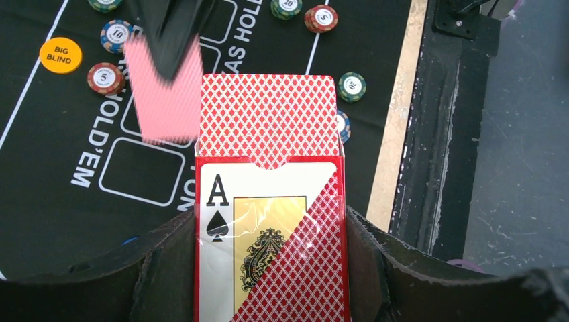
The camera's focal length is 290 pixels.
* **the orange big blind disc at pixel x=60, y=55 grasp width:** 2.1in
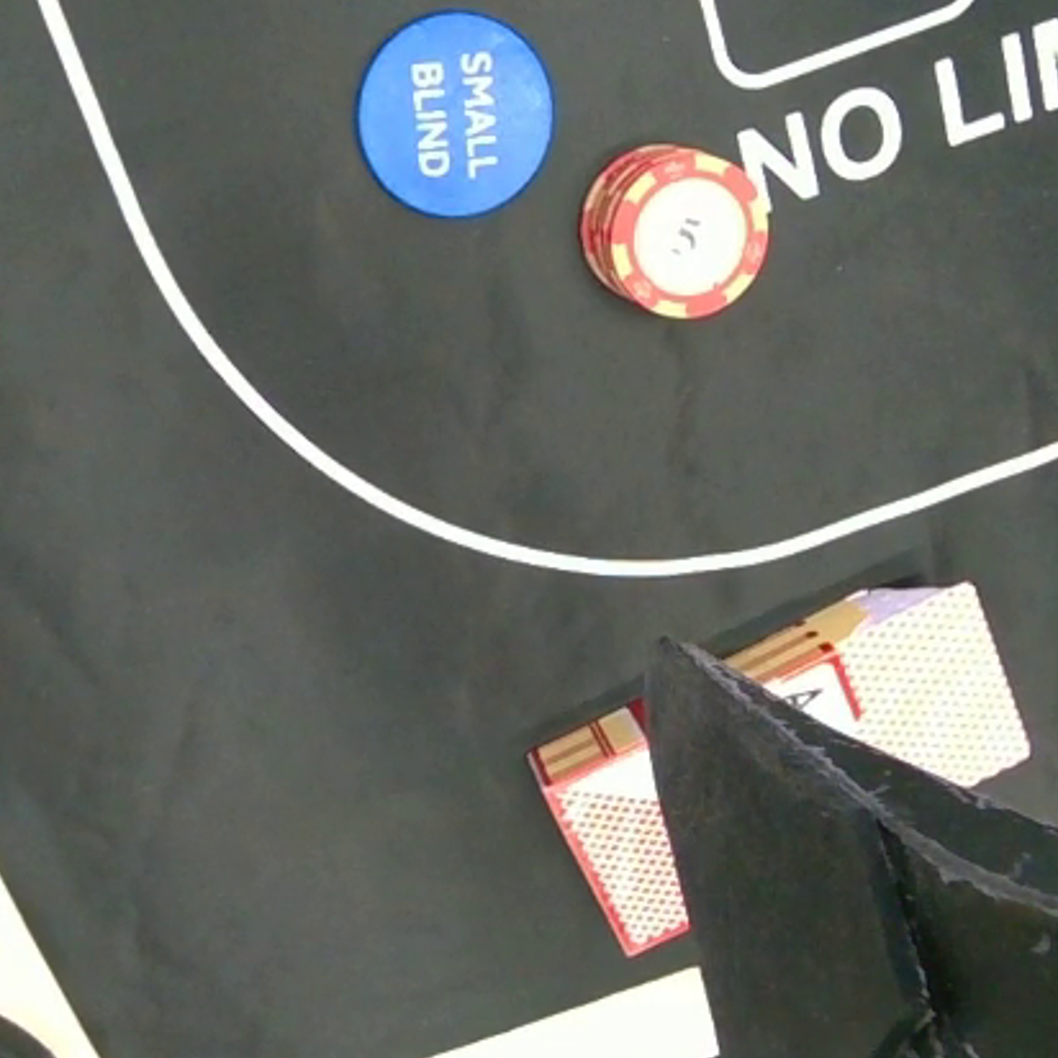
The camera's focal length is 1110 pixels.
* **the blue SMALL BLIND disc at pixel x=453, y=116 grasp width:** 1.9in
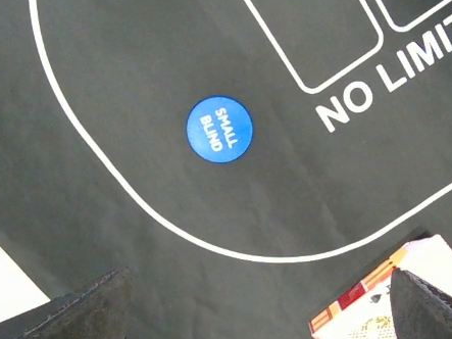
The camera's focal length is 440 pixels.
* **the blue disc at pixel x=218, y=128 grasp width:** 2.0in
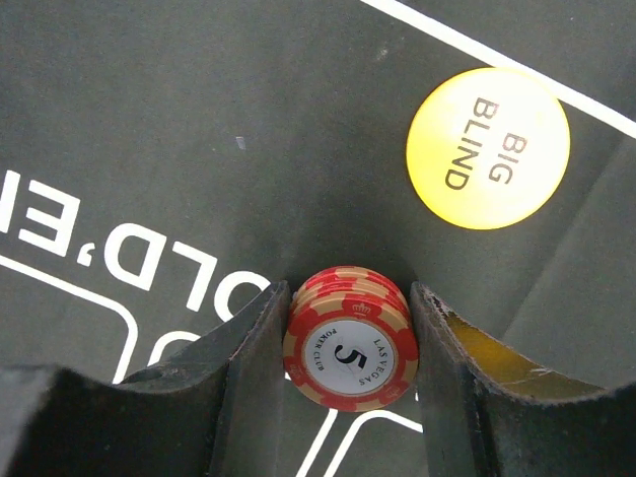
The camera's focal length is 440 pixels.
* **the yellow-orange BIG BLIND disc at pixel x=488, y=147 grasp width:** 1.9in
